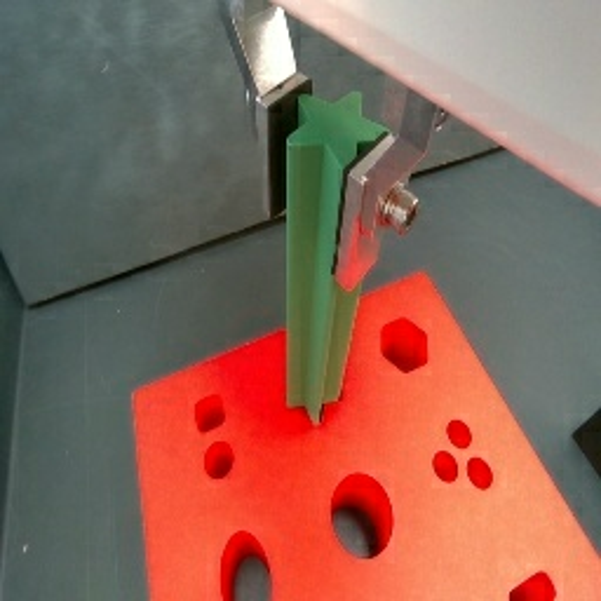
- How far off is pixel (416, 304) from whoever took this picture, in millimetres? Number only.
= 279
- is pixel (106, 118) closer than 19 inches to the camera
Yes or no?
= yes
